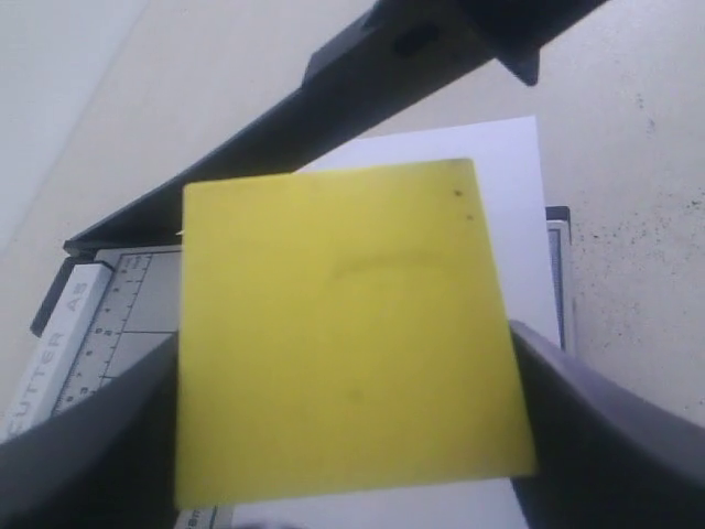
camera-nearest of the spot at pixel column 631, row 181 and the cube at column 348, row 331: the cube at column 348, row 331
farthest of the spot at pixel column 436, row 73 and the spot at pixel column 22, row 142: the spot at pixel column 22, row 142
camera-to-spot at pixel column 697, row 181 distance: 21.9 centimetres
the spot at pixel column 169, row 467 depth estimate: 9.7 centimetres
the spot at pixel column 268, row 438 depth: 9.7 centimetres
